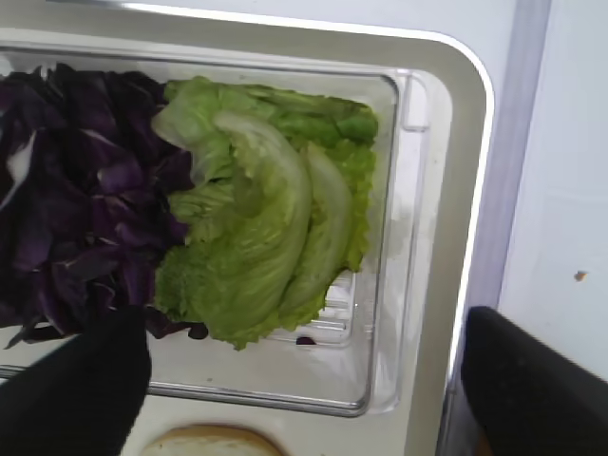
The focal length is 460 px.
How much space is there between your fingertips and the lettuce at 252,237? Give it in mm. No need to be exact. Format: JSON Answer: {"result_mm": 81}
